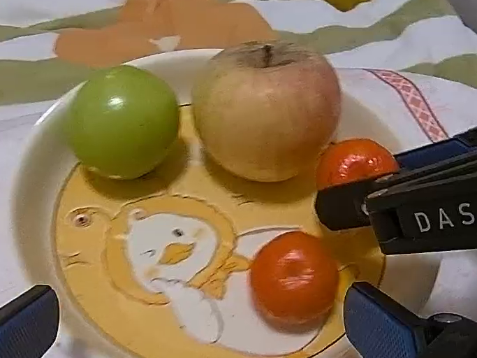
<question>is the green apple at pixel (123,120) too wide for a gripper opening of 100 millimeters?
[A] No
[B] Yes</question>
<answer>A</answer>
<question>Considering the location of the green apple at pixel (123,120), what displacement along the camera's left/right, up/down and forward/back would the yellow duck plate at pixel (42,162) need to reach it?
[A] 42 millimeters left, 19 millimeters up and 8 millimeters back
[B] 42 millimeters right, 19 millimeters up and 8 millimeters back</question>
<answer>B</answer>
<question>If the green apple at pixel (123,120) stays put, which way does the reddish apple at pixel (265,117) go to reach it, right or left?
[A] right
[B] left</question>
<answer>B</answer>
